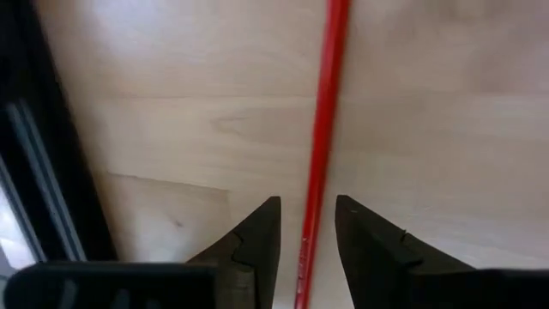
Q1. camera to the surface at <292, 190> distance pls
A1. 5.4 in

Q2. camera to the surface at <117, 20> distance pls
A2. 5.5 in

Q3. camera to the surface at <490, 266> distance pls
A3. 4.4 in

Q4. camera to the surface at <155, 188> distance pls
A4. 7.0 in

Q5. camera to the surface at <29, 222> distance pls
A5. 7.6 in

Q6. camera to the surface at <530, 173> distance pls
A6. 3.8 in

